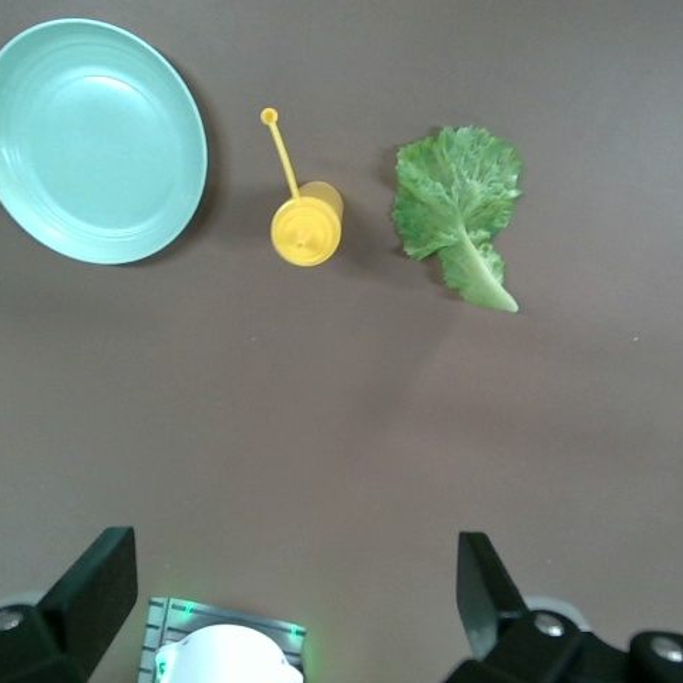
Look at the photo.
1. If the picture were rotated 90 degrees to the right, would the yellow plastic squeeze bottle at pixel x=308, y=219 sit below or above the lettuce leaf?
above
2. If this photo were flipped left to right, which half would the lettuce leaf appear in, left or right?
left
